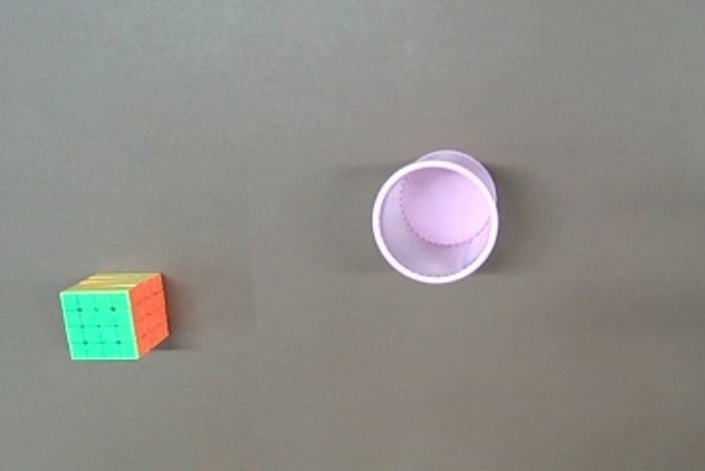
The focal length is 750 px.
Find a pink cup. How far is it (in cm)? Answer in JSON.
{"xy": [433, 212], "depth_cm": 62.0}
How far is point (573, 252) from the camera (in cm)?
63.0
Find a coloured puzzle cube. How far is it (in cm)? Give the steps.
Position in the image: (114, 312)
Opposite edges: (114, 273), (114, 358)
Size in pixels = 358 − 273 = 85 px
Actual size ≈ 7.3 cm
Distance from the camera = focal length × actual size ÷ size in pixels = 750 × 7.3 ÷ 85 = 64.4 cm
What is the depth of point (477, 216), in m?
0.617
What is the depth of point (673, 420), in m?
0.658
